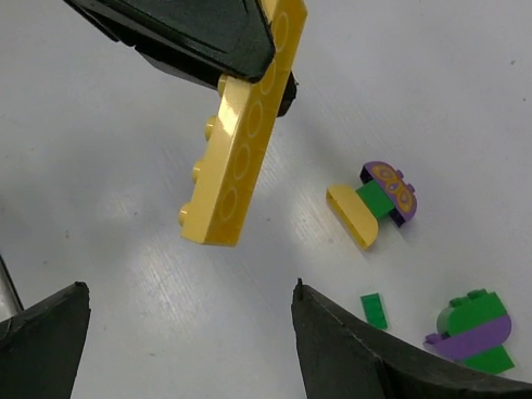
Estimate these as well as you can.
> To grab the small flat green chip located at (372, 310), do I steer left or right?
Right
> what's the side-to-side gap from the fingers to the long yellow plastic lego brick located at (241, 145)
Right 1.8 cm
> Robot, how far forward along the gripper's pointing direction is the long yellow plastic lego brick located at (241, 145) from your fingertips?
Roughly 3.7 cm
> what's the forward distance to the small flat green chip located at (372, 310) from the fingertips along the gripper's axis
Roughly 11.7 cm
